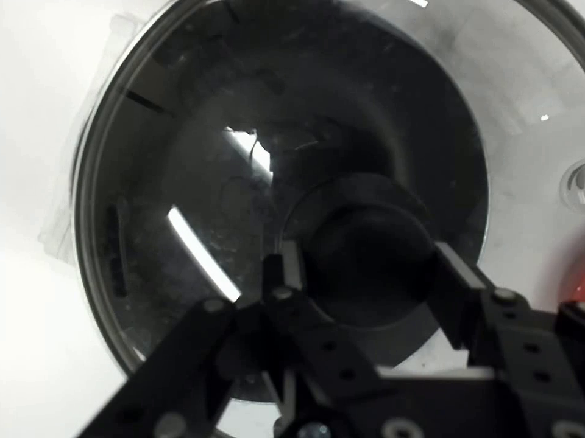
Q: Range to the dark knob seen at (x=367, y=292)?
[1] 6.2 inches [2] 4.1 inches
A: [1]
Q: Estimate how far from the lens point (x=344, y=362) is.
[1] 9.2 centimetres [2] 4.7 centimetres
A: [1]
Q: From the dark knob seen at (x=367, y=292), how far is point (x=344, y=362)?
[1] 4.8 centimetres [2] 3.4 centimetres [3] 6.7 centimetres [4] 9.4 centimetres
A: [3]
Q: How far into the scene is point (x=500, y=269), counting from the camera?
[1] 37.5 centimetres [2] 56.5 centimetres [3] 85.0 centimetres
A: [1]
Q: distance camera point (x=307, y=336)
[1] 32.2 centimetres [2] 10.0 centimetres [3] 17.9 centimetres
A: [2]
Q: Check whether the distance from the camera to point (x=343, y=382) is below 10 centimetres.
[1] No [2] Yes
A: [2]
